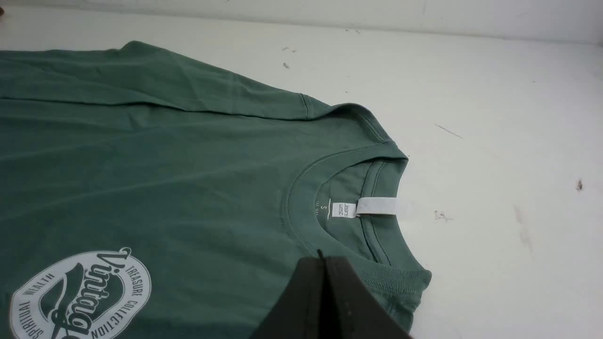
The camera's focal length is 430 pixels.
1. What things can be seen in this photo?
A dark green shirt with a white printed logo and white neck labels is in view, along with the dark tip of the gripper.
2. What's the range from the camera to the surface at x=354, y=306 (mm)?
87 mm.
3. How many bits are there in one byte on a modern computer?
There are eight bits in one byte.
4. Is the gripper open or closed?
The gripper looks closed, with its dark fingers meeting at a point.
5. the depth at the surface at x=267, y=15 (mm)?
755 mm.
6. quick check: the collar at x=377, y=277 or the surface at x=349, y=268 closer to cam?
The surface at x=349, y=268.
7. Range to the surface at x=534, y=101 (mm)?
511 mm.
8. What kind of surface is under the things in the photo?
They are on a flat white surface with a few small marks on it.
